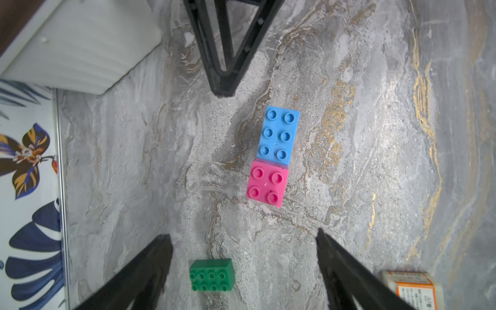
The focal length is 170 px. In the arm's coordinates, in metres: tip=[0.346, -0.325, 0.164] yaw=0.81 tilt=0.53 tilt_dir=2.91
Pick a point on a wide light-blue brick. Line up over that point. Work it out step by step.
Wide light-blue brick: at (281, 118)
Where the gripper would land: (275, 183)
Error right in the image ~ 0.015 m
Error up in the image ~ 0.073 m
Image right, in the arm's axes = (cos(yaw), sin(yaw)) = (cos(0.81), sin(0.81)) = (0.689, 0.724)
Image up, in the arm's axes = (-sin(yaw), cos(yaw)) = (-0.724, 0.689)
Move = error right * image right + error up * image up = 0.015 * (0.689, 0.724) + 0.073 * (-0.724, 0.689) = (-0.043, 0.061) m
New position = tip + move = (0.346, -0.325) + (-0.043, 0.061) = (0.303, -0.264) m
Length of the move = sqrt((-0.043)**2 + 0.061**2) = 0.075 m
Lined up already (within 0.02 m)? 0.075 >= 0.02, so no
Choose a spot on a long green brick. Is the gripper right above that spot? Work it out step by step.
Long green brick: at (210, 272)
Where the gripper would land: (275, 183)
Error right in the image ~ -0.090 m
Error up in the image ~ -0.122 m
Image right, in the arm's axes = (cos(yaw), sin(yaw)) = (cos(0.81), sin(0.81)) = (0.689, 0.724)
Image up, in the arm's axes = (-sin(yaw), cos(yaw)) = (-0.724, 0.689)
Move = error right * image right + error up * image up = -0.090 * (0.689, 0.724) + (-0.122) * (-0.724, 0.689) = (0.026, -0.149) m
New position = tip + move = (0.346, -0.325) + (0.026, -0.149) = (0.372, -0.474) m
Length of the move = sqrt(0.026**2 + (-0.149)**2) = 0.151 m
Lined up (within 0.02 m)? 0.151 >= 0.02, so no
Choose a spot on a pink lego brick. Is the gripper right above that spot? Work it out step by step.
Pink lego brick: at (267, 180)
Where the gripper would land: (275, 183)
Error right in the image ~ 0.005 m (as if seen from straight overhead; perspective puts the point's pixel left of the landing spot)
Error up in the image ~ 0.024 m
Image right, in the arm's axes = (cos(yaw), sin(yaw)) = (cos(0.81), sin(0.81)) = (0.689, 0.724)
Image up, in the arm's axes = (-sin(yaw), cos(yaw)) = (-0.724, 0.689)
Move = error right * image right + error up * image up = 0.005 * (0.689, 0.724) + 0.024 * (-0.724, 0.689) = (-0.014, 0.020) m
New position = tip + move = (0.346, -0.325) + (-0.014, 0.020) = (0.332, -0.305) m
Length of the move = sqrt((-0.014)**2 + 0.020**2) = 0.024 m
Lined up (within 0.02 m)? 0.024 >= 0.02, so no
